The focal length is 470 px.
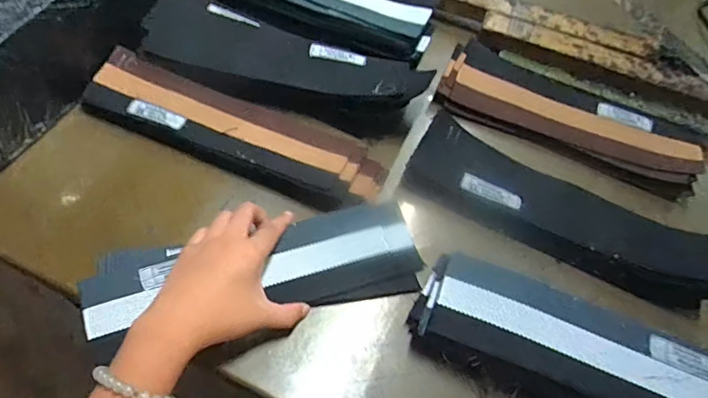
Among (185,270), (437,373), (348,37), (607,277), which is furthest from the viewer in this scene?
(348,37)

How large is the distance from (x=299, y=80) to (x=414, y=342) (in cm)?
30.4

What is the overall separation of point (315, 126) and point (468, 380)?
29.9cm

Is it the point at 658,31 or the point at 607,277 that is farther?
the point at 658,31

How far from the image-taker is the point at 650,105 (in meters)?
0.604

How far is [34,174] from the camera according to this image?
44.9 cm

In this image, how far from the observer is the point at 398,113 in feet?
1.685

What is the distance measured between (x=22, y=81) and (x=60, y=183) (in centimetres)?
10.1

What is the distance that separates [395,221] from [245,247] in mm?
166

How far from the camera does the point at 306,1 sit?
59.6cm

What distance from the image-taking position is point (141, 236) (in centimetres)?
43.3

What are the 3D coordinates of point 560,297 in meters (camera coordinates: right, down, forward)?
(0.168, 0.081, 0.393)

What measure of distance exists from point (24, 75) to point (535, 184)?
52.6 cm

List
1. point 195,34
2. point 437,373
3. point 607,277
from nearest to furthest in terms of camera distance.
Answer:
point 437,373, point 607,277, point 195,34

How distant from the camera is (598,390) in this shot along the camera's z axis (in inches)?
14.60

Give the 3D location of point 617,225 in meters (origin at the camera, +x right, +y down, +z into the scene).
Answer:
(0.267, 0.027, 0.495)

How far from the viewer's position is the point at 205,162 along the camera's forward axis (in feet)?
1.579

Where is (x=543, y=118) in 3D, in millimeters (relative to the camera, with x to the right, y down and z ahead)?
(219, -94, 564)

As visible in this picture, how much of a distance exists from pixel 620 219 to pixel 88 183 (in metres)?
0.538

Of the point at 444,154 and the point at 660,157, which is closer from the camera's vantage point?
the point at 444,154

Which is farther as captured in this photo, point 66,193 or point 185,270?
point 66,193

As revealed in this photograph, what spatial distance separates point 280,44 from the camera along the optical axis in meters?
0.545

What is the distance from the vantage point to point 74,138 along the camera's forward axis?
1.558 feet
